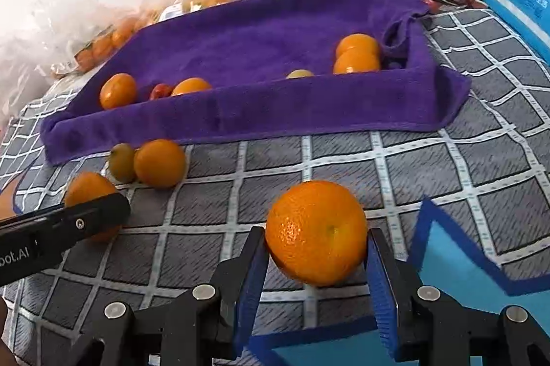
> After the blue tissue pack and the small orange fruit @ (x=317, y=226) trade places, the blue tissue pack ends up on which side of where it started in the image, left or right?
left
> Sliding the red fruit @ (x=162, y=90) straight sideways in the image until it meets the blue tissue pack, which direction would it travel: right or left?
right
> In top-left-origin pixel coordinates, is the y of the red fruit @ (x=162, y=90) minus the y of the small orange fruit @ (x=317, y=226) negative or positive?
negative
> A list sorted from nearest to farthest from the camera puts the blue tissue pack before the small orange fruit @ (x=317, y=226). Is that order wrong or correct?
wrong
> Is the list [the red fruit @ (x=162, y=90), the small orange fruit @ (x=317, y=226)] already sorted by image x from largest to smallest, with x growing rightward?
no
